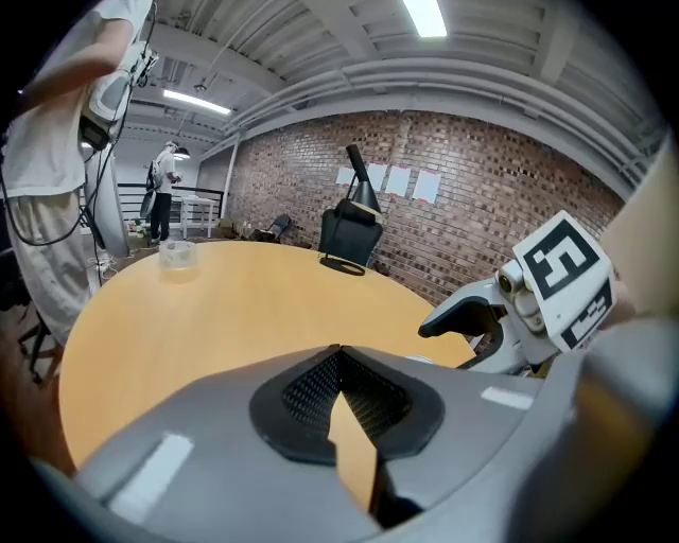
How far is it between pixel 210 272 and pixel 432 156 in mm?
1910

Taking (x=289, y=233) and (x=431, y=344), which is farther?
(x=289, y=233)

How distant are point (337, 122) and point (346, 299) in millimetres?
2453

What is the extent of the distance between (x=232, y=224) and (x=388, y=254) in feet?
12.259

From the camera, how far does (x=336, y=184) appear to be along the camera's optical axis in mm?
1855

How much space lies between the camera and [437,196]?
1.295 meters

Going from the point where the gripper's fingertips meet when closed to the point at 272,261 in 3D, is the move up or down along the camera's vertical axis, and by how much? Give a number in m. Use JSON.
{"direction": "up", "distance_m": 0.083}

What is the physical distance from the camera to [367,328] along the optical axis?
0.347 meters

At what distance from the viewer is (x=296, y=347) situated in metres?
0.245

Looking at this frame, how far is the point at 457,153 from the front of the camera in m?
1.116

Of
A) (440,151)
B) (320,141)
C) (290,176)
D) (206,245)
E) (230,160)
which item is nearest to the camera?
(206,245)

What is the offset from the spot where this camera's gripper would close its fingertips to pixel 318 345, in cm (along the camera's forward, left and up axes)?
(15.4, 4.3, -8.0)

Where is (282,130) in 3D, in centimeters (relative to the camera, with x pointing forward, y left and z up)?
(229.2, 101.9, 253.1)

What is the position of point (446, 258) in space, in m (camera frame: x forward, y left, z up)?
(1.329, -1.003, 0.103)

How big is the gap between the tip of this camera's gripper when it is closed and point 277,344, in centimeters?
18.2

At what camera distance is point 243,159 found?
120.02 inches

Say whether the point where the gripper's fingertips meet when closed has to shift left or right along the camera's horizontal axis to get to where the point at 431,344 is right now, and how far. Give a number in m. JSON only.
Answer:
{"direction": "right", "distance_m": 0.219}

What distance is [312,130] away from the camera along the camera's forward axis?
1.959m

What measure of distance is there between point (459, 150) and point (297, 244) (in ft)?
7.510

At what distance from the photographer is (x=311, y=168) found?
2.038m

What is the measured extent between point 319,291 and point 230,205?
4.448 m

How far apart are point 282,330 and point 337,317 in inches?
5.13

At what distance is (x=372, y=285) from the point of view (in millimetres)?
617

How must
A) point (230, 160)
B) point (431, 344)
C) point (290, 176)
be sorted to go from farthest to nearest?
1. point (230, 160)
2. point (290, 176)
3. point (431, 344)

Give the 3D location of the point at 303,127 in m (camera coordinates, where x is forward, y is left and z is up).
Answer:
(2.034, 0.554, 2.268)

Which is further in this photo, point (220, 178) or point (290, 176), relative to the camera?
point (220, 178)

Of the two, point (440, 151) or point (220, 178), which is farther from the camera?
point (220, 178)
